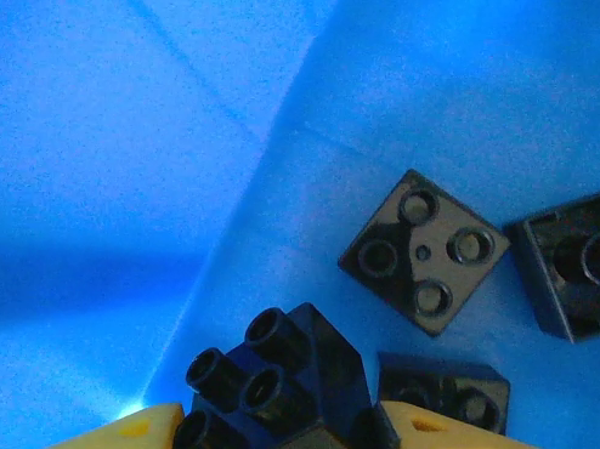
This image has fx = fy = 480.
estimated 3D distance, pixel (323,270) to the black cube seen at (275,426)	7 cm
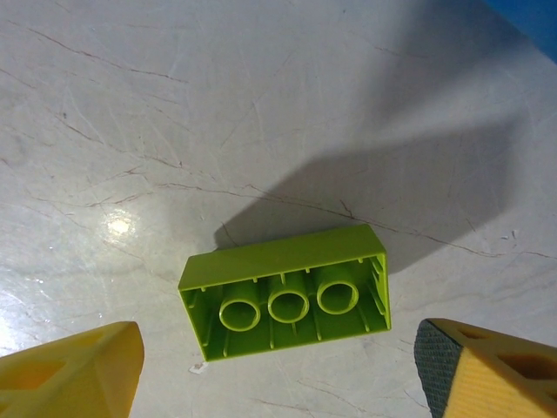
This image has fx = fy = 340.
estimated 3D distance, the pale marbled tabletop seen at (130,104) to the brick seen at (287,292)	7 cm
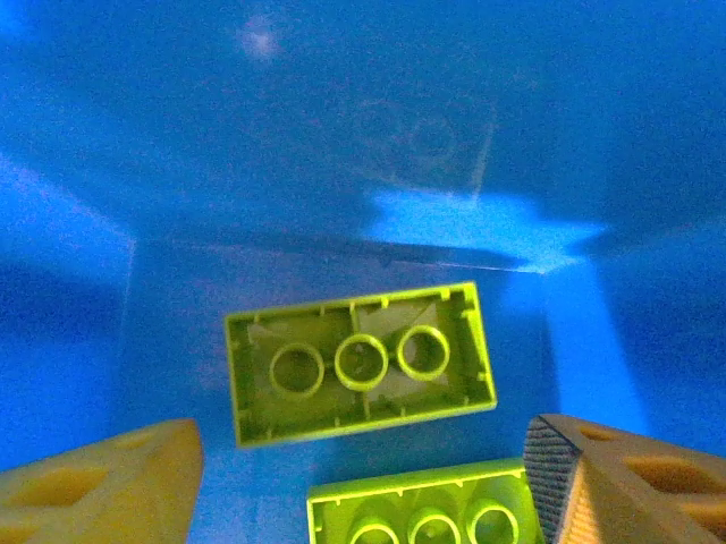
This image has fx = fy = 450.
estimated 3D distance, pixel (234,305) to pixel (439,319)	6 cm
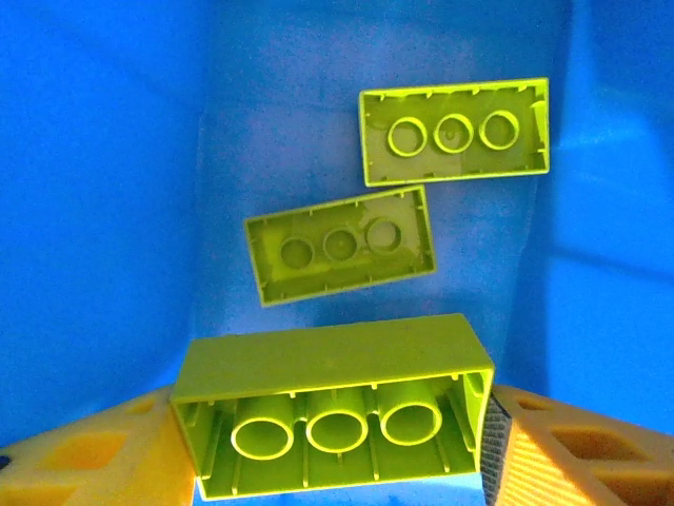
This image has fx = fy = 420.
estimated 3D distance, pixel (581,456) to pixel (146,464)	7 cm
